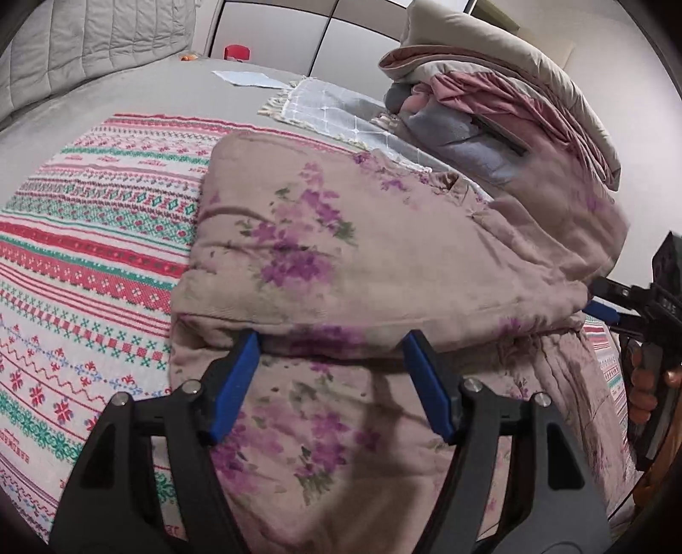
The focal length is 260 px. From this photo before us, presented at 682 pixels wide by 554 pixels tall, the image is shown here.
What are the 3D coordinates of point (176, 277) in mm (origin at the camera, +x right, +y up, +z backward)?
(-107, -4, -157)

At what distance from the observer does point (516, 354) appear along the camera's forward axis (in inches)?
7.31

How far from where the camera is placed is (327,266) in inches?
5.33

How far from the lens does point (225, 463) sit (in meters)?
0.076

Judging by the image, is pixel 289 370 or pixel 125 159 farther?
pixel 125 159

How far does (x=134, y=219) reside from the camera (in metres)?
0.171

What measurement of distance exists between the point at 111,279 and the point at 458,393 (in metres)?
0.206

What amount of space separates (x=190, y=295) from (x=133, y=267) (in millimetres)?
85

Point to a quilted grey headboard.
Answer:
(85,38)

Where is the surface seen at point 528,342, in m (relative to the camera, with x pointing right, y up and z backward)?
(0.195, -0.071, -0.200)

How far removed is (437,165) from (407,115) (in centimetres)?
14.5

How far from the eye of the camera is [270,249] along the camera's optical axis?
132mm

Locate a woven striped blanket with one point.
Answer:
(85,255)

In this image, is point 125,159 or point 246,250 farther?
point 125,159

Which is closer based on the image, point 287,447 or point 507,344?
point 287,447

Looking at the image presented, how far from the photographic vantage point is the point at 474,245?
0.624 feet

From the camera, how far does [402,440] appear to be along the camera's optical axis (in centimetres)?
10.4

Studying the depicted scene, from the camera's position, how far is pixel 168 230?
7.05 inches

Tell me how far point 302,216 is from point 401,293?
0.237 feet
